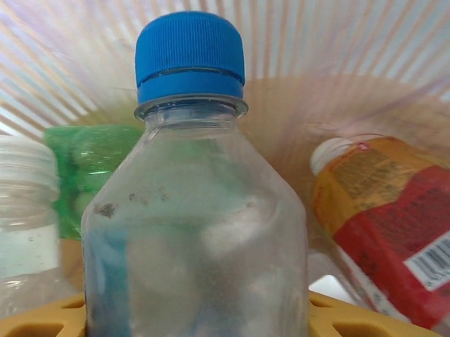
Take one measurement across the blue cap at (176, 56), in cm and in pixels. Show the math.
Real size ≈ 2.6 cm
Opposite edges: (135, 59), (242, 53)
Size in the image = √((242 − 135)² + (59 − 53)²) = 107 px
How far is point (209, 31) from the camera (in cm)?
7.0
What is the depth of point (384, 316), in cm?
7.2
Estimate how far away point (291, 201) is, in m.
0.072
